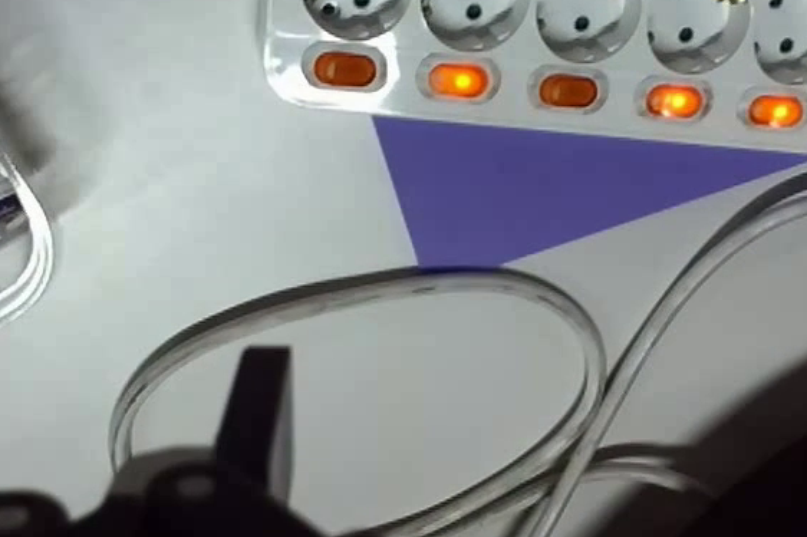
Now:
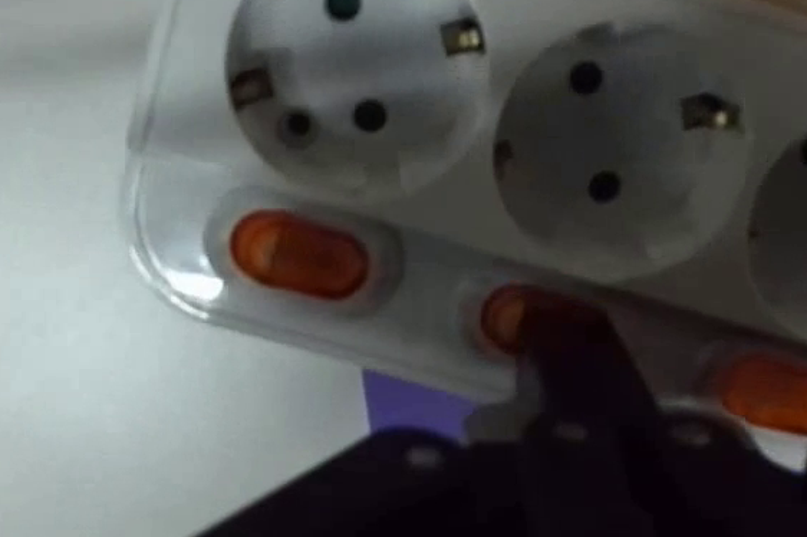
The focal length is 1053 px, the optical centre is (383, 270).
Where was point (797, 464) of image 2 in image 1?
[581, 121]
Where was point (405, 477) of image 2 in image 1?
on the gripper
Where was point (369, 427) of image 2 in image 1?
[384, 154]
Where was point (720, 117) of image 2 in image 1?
out of view
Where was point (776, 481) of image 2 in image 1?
on the gripper
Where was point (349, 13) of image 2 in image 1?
out of view
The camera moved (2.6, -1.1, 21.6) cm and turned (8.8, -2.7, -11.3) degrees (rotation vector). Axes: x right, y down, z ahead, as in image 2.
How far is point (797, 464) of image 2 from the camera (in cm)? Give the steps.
Same point in image 1: (581, 121)
Lens distortion: small
Without the rotation = (581, 121) rotated by (-8.8, 2.7, 11.3) degrees = (641, 329)
Shift in x = 641 − 797 = -156 px
Pixels from centre = 641 − 383 = 258 px
Depth = (focal length × move right − pixels from centre × move ahead) ÷ shift = (1053 × 2.6 − 258 × 21.6) ÷ (-156) = (2737.8 − 5572.8) ÷ (-156) = -2835 ÷ (-156) = 18.2 cm
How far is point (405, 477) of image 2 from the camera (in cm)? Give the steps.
Same point in image 1: it moves with the camera, so can't triangulate
Estimated depth ≈ 11.6 cm
